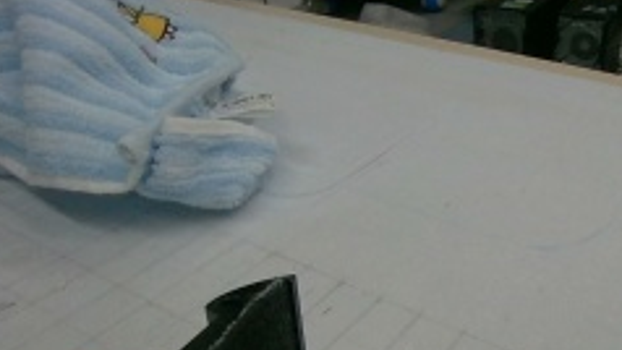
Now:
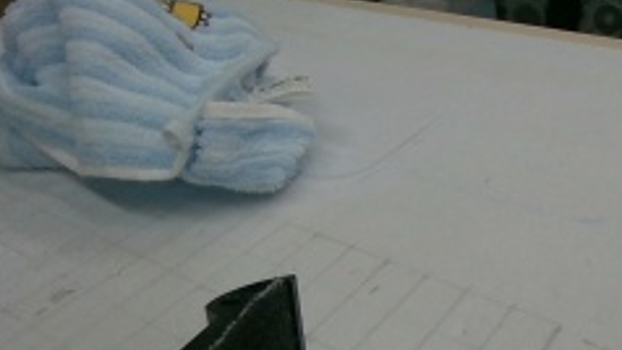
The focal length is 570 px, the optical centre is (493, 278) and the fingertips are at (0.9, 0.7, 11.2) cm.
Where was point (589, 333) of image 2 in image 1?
out of view
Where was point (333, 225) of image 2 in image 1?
[289, 245]
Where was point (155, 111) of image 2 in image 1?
[112, 123]
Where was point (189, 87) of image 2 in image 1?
[149, 100]
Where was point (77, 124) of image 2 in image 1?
[29, 133]
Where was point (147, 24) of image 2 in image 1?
[109, 36]
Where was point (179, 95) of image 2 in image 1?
[138, 108]
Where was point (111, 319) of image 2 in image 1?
[52, 335]
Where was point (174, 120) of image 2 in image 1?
[130, 134]
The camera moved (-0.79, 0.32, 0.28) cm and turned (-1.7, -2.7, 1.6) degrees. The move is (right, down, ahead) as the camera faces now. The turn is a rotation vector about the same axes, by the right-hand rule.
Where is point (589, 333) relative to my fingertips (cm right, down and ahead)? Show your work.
In image 1: out of view, so can't triangulate
Depth by eye ≈ 20.0 cm
Right of the camera = (x − centre x) × depth ÷ focal length = (589 − 493) × 20.0 ÷ 570 = 3.4 cm
Down from the camera = (y − centre y) × depth ÷ focal length = (333 − 278) × 20.0 ÷ 570 = 1.9 cm
Offset = (right, down, depth) − fingertips = (3.4, 1.9, 20.0) − (0.9, 0.7, 11.2) = (2.5, 1.2, 8.8) cm
Is that point where the fingertips would close? no
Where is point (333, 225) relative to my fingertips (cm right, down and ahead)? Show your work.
In image 1: (289, 245)
Lens distortion: small
Corrected for the turn = (289, 245) rotated by (1.7, 2.7, -1.6) degrees = (317, 234)
Disparity in x = 317 − 333 = -16 px
Pixels from centre = 317 − 493 = -176 px
Depth = (focal length × move right − pixels from centre × move ahead) ÷ disparity = (570 × (-0.79) − (-176) × 0.28) ÷ (-16) = (-450.3 − (-49.28)) ÷ (-16) = -401.02 ÷ (-16) = 25.1 cm
Right of the camera = (x − centre x) × depth ÷ focal length = (333 − 493) × 25.1 ÷ 570 = -7.0 cm
Down from the camera = (y − centre y) × depth ÷ focal length = (225 − 278) × 25.1 ÷ 570 = -2.3 cm
Offset = (right, down, depth) − fingertips = (-7.0, -2.3, 25.1) − (0.9, 0.7, 11.2) = (-7.9, -3.0, 13.9) cm
Is that point where the fingertips would close? no
